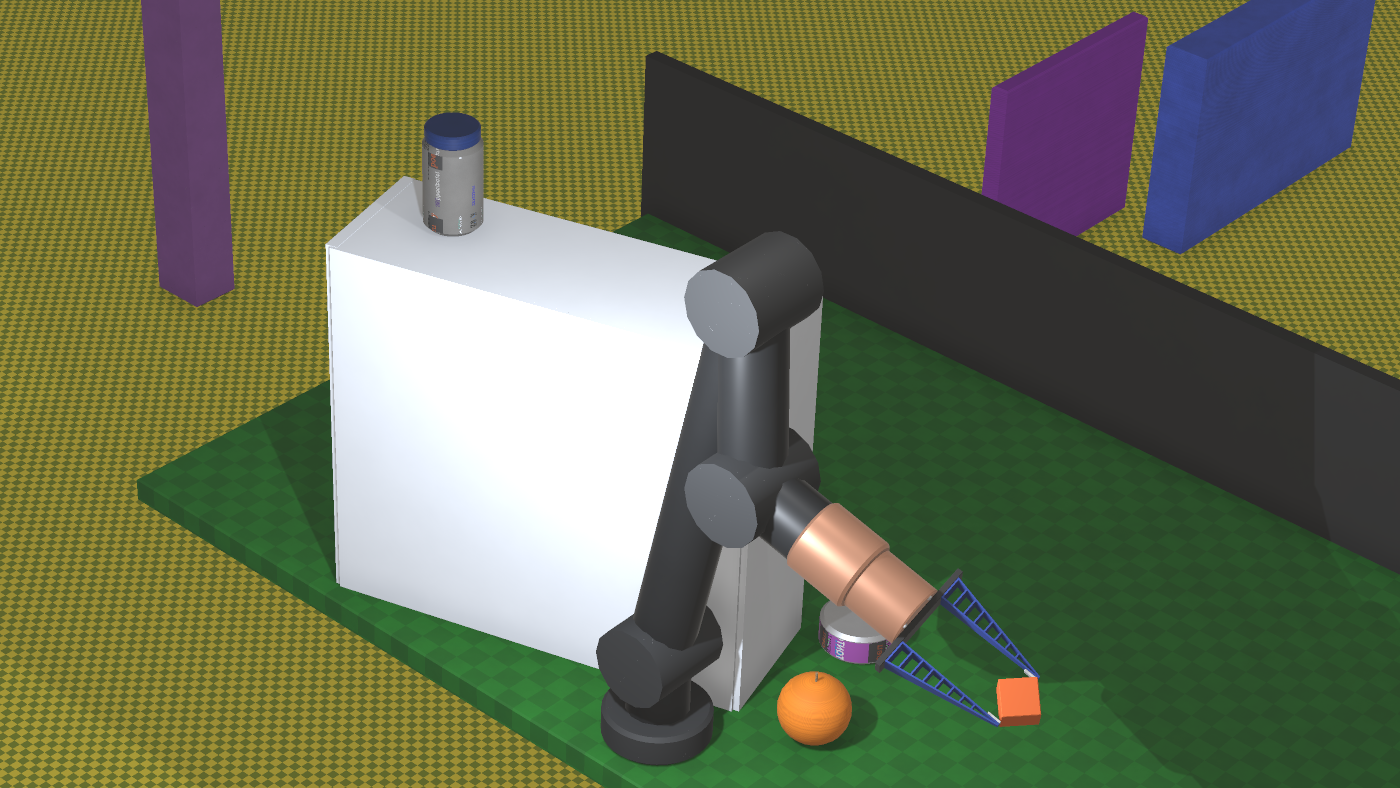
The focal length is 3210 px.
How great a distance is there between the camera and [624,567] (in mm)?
3210

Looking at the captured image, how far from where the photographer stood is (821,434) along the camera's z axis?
3.67 metres

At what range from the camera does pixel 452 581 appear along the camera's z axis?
3.32 metres

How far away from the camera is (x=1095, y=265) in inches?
141.94

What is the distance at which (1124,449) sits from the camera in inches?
144.47

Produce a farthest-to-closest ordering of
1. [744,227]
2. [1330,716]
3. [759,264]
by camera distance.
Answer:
[744,227], [1330,716], [759,264]

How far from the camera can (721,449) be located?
9.527 feet

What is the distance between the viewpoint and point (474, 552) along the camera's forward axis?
328.9 centimetres

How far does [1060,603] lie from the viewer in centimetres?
341.7

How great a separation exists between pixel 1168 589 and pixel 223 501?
1032 millimetres

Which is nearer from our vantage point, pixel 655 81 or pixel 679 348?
pixel 679 348

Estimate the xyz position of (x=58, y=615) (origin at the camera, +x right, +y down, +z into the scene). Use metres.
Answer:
(-0.958, 0.331, 4.791)

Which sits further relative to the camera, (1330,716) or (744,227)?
(744,227)

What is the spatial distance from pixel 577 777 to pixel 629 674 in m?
1.42

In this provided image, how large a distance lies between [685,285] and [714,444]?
251mm

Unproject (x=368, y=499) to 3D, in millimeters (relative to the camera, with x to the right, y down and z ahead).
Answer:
(-343, 109, 3317)

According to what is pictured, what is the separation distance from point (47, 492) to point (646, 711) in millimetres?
2138
